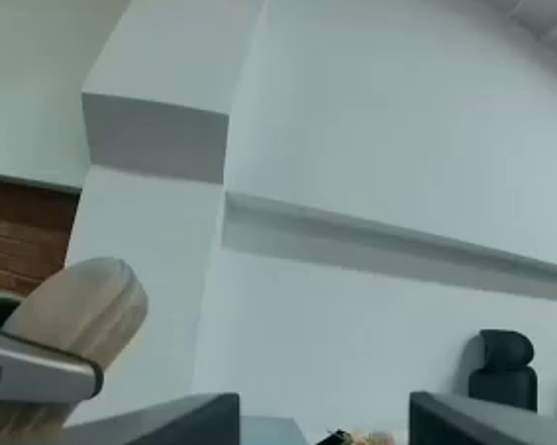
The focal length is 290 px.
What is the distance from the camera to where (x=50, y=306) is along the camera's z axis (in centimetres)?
17.7

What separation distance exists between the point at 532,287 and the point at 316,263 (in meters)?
1.152

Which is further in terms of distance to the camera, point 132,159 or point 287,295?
point 287,295

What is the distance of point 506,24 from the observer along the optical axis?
1352 millimetres

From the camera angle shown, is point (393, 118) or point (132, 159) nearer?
point (132, 159)

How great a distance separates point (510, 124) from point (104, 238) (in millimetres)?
1687

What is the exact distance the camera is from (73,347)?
165 millimetres

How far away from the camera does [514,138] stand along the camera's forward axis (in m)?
1.114

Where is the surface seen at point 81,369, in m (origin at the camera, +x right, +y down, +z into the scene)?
(-0.126, 0.089, 0.159)

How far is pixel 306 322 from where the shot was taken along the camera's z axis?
964 mm

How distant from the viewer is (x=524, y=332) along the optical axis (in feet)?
3.555

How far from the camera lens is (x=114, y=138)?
780mm

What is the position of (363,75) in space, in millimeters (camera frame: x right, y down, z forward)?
(310, -562, 1035)

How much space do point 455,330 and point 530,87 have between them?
141.2cm

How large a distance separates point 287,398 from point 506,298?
1085 millimetres

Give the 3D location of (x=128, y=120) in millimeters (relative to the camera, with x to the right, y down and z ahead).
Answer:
(-402, -273, 748)

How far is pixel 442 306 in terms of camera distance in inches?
41.26

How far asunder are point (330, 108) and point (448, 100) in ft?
1.812

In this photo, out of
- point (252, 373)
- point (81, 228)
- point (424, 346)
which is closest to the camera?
point (81, 228)

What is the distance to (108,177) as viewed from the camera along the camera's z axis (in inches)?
31.79

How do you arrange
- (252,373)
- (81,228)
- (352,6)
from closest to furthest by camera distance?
(81,228) → (252,373) → (352,6)

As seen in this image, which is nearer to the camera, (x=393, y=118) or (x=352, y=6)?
(x=393, y=118)

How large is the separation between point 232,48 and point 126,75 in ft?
0.971
